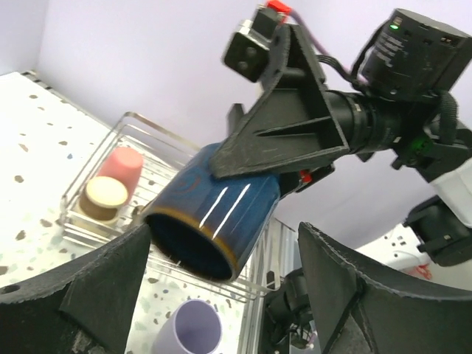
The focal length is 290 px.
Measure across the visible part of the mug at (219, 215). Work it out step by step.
Real size ≈ 6.1 cm
Endpoints: (165, 186), (258, 237)
Size in the image = √((258 − 165)² + (237 − 186)²) = 106 px
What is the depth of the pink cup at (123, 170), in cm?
51.1
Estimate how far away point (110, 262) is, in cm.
9.9
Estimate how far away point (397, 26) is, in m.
0.208
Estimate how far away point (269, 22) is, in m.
0.245
